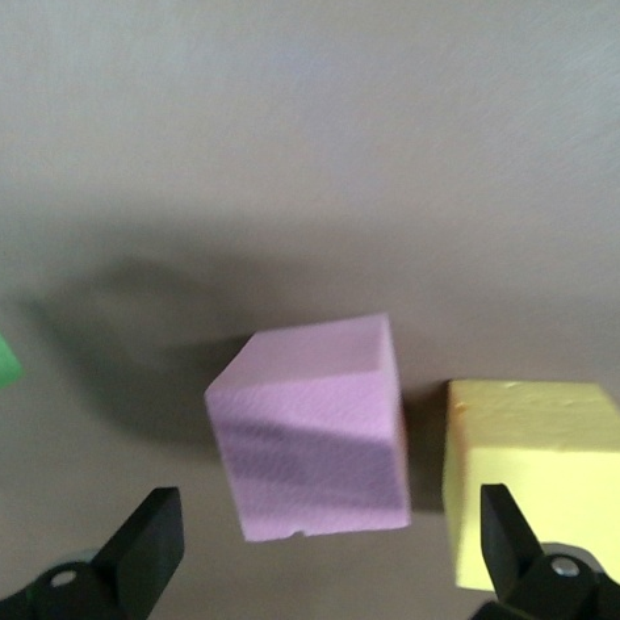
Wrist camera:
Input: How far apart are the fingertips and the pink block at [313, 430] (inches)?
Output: 0.9 in away.
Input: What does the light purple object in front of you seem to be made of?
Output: It seems to be made of foam.
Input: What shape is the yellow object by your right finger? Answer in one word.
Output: Cube
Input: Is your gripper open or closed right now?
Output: My gripper is open.
